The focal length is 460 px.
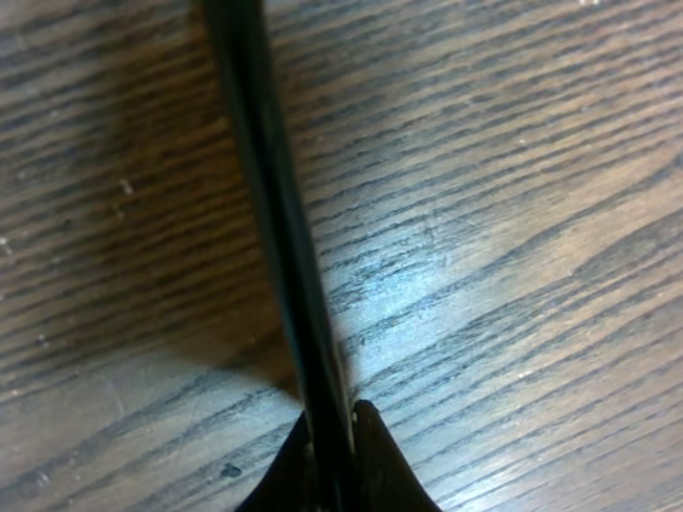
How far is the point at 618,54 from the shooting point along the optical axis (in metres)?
0.080

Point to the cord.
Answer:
[269, 185]

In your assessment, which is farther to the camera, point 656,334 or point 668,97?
point 656,334

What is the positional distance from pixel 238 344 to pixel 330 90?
0.051 m

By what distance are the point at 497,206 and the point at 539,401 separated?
0.056 metres

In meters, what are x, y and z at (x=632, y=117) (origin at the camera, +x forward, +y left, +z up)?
(0.085, -0.055, 0.026)

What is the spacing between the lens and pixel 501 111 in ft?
0.265

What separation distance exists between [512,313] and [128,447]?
8.7 cm

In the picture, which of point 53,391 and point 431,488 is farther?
point 431,488

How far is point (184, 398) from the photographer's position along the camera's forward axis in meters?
0.094

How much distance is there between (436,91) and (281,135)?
0.089 feet

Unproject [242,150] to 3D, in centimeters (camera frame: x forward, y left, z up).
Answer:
(7.5, 1.6, 1.7)

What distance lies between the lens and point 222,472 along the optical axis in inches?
4.13

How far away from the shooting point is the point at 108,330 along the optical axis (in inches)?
3.36

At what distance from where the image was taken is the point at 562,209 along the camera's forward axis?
0.091 meters

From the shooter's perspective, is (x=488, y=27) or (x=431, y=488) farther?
(x=431, y=488)

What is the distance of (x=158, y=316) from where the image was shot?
3.39 inches

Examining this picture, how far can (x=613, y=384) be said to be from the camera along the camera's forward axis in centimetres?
11.6
